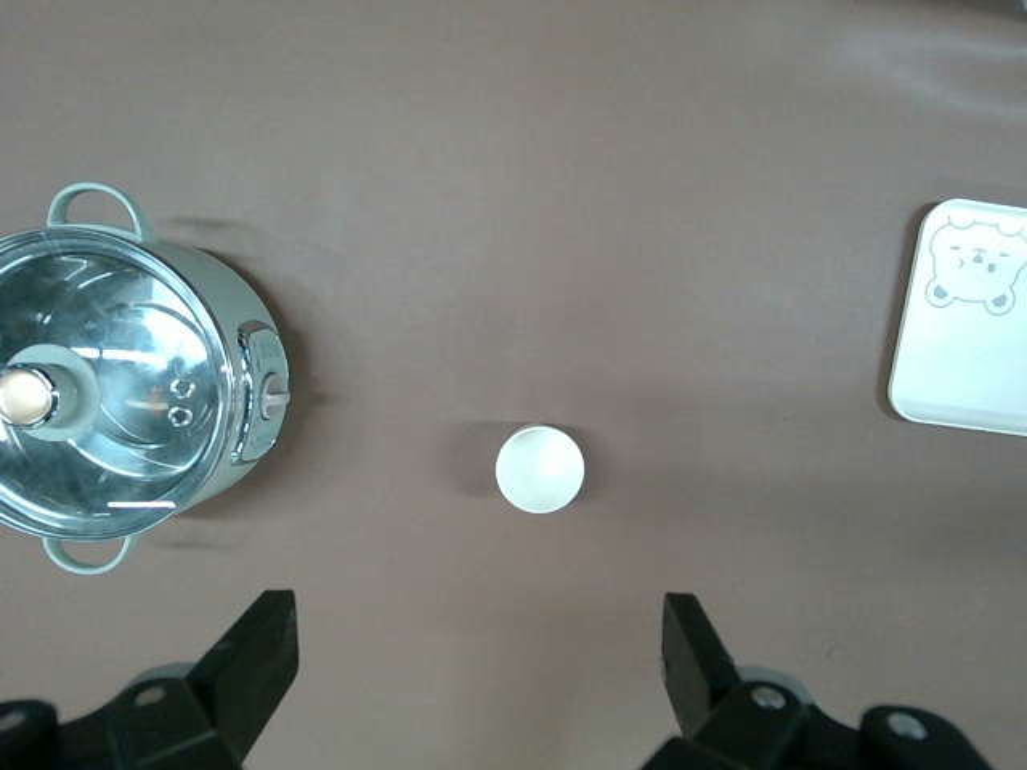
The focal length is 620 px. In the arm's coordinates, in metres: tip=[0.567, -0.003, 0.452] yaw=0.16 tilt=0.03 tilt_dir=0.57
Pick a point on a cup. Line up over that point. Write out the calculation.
Cup: pixel (539, 464)
Where the gripper would land: (494, 420)
Offset right in the picture: about 0.040 m
Offset up in the picture: about -0.031 m
Picture right, in the arm's axes = (cos(yaw), sin(yaw)) = (cos(0.16), sin(0.16)) = (0.987, 0.159)
Picture up, in the arm's axes = (-sin(yaw), cos(yaw)) = (-0.159, 0.987)
Move = offset right * picture right + offset up * picture up = 0.040 * (0.987, 0.159) + (-0.031) * (-0.159, 0.987) = (0.044, -0.024) m
New position = tip + move = (0.567, -0.003) + (0.044, -0.024) = (0.611, -0.027) m
Distance to move = sqrt(0.044^2 + (-0.024)^2) = 0.050 m
Lined up to begin with (within 0.02 m)? 0.050 >= 0.02, so no
